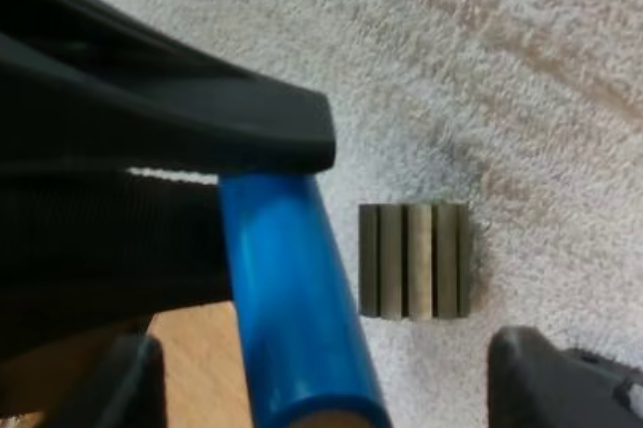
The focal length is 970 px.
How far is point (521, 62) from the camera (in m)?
0.349
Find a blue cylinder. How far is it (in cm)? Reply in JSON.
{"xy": [322, 427], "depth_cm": 12.7}
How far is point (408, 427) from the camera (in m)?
0.372
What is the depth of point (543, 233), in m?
0.339
